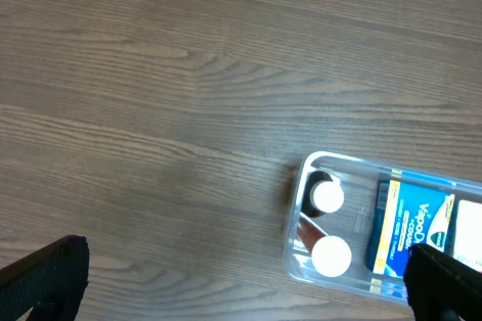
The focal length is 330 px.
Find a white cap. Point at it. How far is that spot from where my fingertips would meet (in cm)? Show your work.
Where the fingertips would meet: pixel (243, 255), depth ≈ 9.5 cm
White cap: pixel (332, 253), depth ≈ 28.6 cm
Forward = object depth − fingertip depth = 28.6 − 9.5 = 19.1 cm
Right of the fingertips ≈ 7.5 cm
Down from the fingertips ≈ 6.6 cm
Distance = √(forward² + right² + down²) = √(19.1² + 7.5² + 6.6²) = 21.6 cm
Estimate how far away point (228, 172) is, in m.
0.429
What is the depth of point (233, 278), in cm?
41.5
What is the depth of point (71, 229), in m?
0.415
